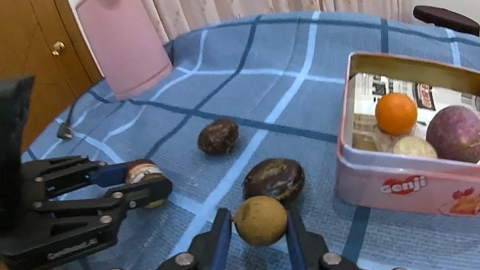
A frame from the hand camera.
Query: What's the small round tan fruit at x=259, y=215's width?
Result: It's about 2.6 cm across.
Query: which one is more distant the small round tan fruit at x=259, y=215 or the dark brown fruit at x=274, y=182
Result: That would be the dark brown fruit.
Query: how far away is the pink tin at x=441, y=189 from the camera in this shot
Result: I'd say 10.4 cm.
